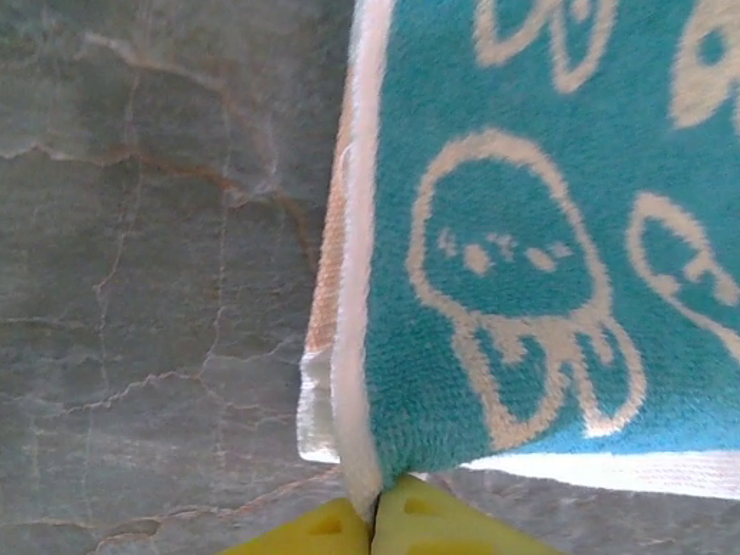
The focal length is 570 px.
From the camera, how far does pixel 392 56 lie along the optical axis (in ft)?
0.372

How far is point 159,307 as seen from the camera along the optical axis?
11.4cm

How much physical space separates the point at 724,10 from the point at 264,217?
0.382 ft

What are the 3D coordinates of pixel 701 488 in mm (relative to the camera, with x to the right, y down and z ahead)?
(82, 52, 136)

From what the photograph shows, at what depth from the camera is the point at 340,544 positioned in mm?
71

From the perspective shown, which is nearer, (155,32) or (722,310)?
(155,32)

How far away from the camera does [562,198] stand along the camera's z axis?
12.9 centimetres

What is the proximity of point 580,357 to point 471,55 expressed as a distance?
0.067m

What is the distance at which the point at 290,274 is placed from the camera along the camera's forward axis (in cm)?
12.1

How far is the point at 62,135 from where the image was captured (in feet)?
0.335

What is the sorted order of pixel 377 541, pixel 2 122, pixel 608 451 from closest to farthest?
pixel 377 541, pixel 2 122, pixel 608 451

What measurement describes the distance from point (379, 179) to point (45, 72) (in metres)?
0.063

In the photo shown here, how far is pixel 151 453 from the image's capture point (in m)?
0.120

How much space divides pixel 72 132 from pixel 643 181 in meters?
0.124

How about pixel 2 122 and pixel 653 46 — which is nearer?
pixel 2 122

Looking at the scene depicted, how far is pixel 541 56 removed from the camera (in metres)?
0.123

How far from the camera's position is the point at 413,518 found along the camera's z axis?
0.255 feet

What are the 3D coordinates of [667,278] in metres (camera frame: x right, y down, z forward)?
(0.072, 0.000, 0.137)

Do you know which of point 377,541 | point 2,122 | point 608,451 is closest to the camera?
point 377,541

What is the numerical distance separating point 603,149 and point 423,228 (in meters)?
0.048

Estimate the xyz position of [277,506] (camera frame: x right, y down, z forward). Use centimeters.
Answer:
(-2.2, 5.5, 13.3)

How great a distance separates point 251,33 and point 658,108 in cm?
9.4
